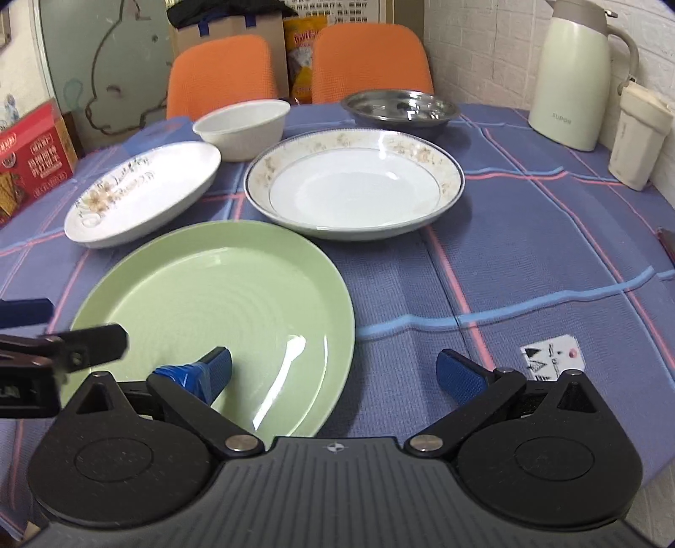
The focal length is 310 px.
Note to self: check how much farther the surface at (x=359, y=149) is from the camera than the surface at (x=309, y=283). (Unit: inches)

4.5 inches

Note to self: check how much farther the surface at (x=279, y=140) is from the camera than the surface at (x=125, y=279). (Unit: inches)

5.5 inches

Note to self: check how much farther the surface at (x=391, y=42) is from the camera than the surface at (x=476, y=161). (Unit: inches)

17.1 inches

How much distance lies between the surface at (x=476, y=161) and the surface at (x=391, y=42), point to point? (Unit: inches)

28.1 inches

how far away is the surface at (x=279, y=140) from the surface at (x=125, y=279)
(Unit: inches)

8.8 inches

